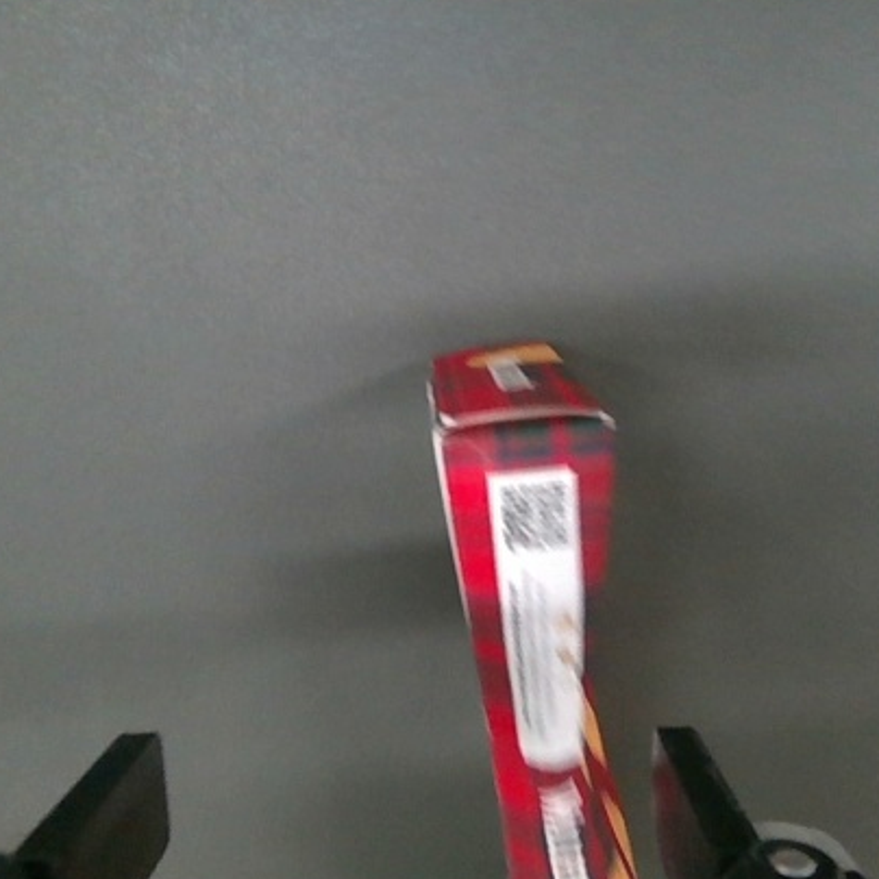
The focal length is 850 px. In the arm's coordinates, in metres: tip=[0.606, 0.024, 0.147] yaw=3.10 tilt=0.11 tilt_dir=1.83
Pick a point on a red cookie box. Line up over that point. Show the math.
Red cookie box: at (529, 651)
Spot straight below the gripper: (415, 504)
Error right in the image ~ 0.029 m
Error up in the image ~ -0.004 m
Image right, in the arm's axes = (cos(yaw), sin(yaw)) = (cos(3.10), sin(3.10)) = (-0.999, 0.042)
Image up, in the arm's axes = (-sin(yaw), cos(yaw)) = (-0.042, -0.999)
Move = error right * image right + error up * image up = 0.029 * (-0.999, 0.042) + (-0.004) * (-0.042, -0.999) = (-0.029, 0.005) m
Target = tip + move = (0.606, 0.024) + (-0.029, 0.005) = (0.577, 0.029) m
Length of the move = sqrt((-0.029)**2 + 0.005**2) = 0.029 m
Lined up before moving (within 0.02 m)? 0.029 >= 0.02, so no
